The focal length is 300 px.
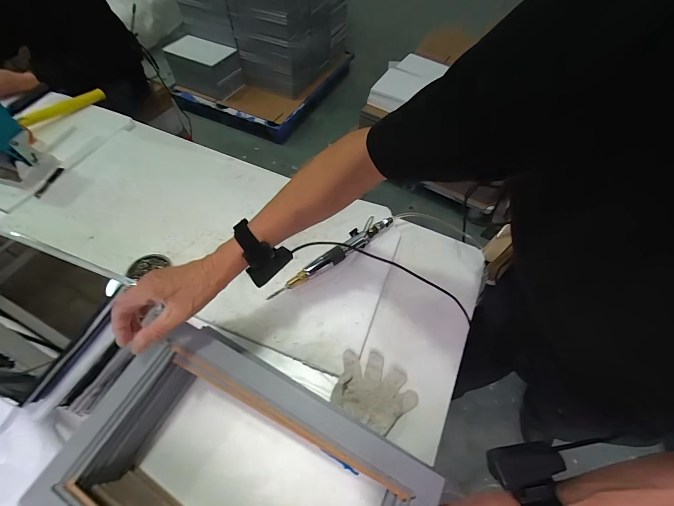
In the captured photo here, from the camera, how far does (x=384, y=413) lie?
1.575 feet

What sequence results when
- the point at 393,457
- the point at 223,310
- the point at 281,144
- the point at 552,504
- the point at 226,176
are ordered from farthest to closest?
the point at 281,144 → the point at 226,176 → the point at 223,310 → the point at 393,457 → the point at 552,504

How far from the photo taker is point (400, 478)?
0.346 metres

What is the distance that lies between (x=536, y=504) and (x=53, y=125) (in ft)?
4.707

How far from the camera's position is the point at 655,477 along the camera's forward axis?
0.912 ft

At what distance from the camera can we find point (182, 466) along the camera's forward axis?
0.459 metres

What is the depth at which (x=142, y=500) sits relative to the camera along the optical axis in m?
0.414

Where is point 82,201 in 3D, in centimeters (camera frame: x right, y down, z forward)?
(-63.6, -12.9, 74.4)

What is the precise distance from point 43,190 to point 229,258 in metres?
0.734

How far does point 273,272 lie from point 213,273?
0.099m

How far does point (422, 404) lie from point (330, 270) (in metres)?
0.292

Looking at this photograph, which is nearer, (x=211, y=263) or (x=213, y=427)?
(x=211, y=263)

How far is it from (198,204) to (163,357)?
16.14 inches

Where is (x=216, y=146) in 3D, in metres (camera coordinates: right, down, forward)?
(-1.044, -0.915, 2.573)

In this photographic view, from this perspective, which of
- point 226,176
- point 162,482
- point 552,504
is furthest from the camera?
point 226,176

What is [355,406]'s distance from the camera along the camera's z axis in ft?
1.580

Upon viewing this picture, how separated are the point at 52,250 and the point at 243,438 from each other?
45.2cm

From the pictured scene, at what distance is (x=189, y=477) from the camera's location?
0.452 metres

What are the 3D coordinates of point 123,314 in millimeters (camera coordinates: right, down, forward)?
(-257, 74, 359)

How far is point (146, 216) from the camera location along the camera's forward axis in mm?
713

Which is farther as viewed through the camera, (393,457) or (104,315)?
(104,315)

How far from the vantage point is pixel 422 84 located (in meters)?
2.324

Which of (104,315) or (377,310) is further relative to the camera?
(377,310)
